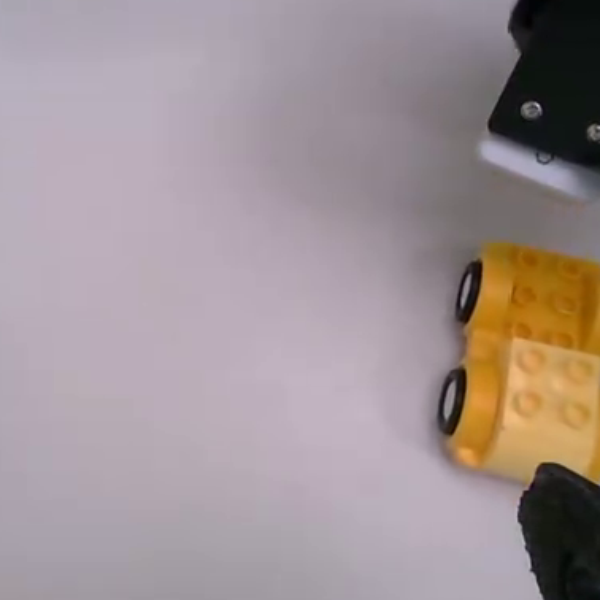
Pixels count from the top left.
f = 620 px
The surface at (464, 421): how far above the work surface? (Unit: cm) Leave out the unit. 2.6
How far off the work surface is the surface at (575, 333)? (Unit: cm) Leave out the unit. 2.0
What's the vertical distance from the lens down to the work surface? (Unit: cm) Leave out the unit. 27.0
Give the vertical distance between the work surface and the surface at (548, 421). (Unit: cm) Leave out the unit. 3.7
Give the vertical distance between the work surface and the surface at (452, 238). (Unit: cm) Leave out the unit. 0.0
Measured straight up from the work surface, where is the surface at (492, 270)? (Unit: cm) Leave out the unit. 2.5
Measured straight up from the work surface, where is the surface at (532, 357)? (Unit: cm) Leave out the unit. 3.8
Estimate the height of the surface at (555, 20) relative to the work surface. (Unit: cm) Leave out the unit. 11.5
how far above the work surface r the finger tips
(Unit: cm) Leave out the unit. 16.9
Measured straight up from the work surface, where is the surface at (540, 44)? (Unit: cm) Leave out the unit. 11.2
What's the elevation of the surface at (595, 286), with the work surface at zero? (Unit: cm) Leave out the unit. 2.7
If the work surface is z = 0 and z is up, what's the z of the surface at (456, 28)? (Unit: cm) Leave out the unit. 0.0
